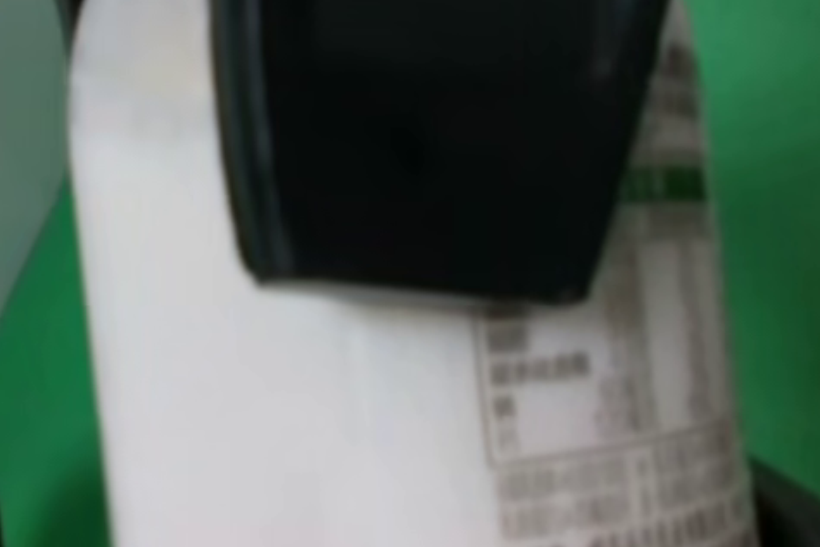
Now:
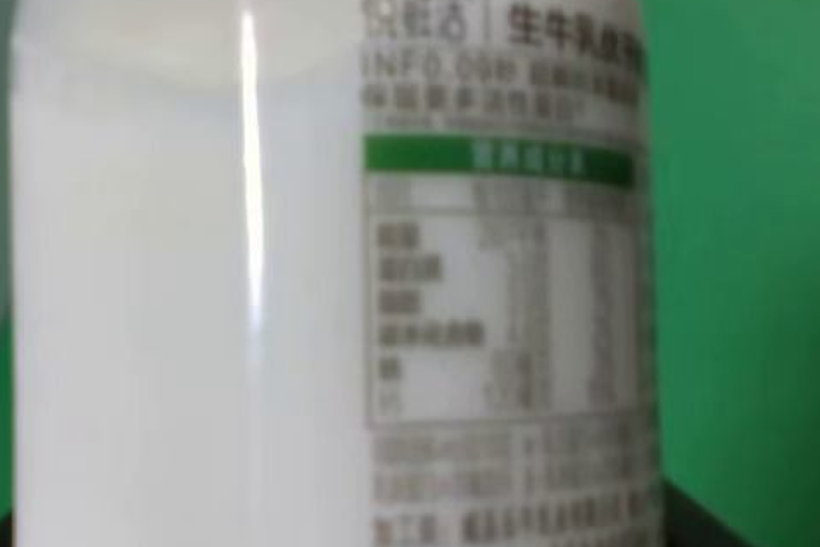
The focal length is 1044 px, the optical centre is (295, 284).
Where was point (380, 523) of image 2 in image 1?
moved
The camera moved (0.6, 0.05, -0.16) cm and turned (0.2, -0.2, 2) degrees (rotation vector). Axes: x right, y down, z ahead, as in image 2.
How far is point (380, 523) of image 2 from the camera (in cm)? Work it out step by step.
Match in image 1: it moved, so can't triangulate
Depth ≈ 6.5 cm
